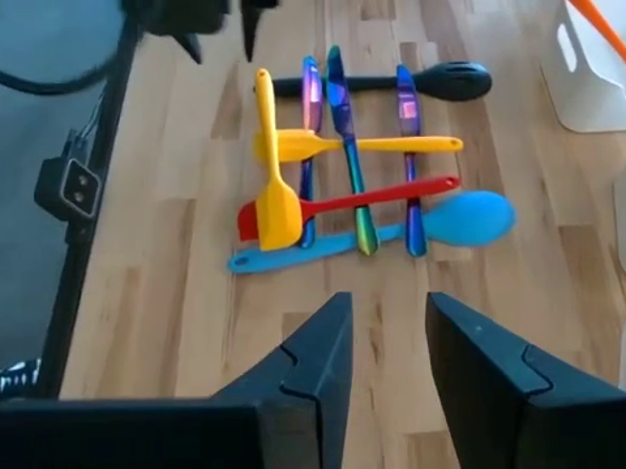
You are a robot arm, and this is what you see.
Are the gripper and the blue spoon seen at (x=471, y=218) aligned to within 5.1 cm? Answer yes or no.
No.
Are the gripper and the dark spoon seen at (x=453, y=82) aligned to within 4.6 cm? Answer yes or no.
No.
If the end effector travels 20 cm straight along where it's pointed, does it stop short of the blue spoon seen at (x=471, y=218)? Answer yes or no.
Yes.
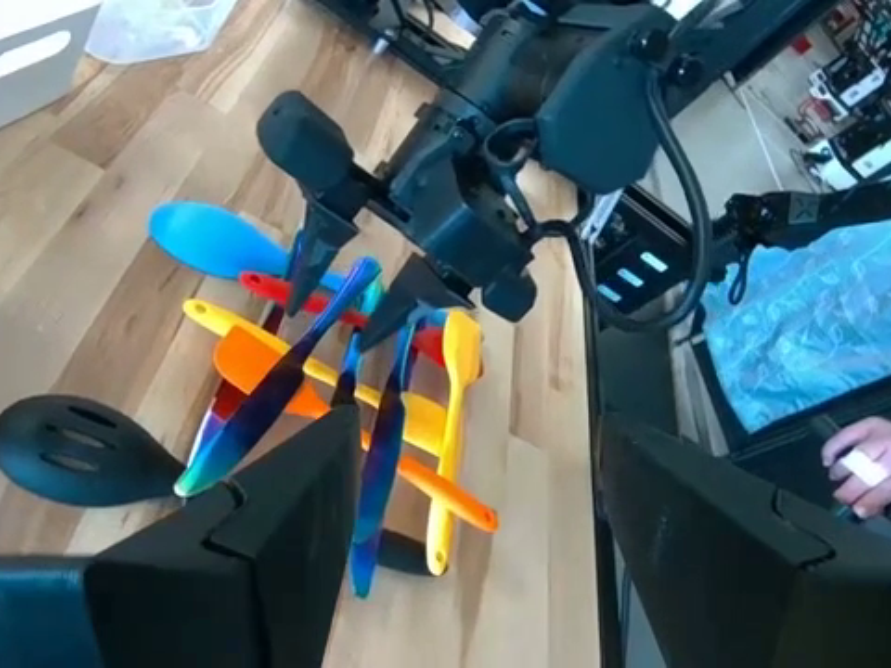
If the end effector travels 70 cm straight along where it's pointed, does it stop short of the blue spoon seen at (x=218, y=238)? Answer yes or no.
No.
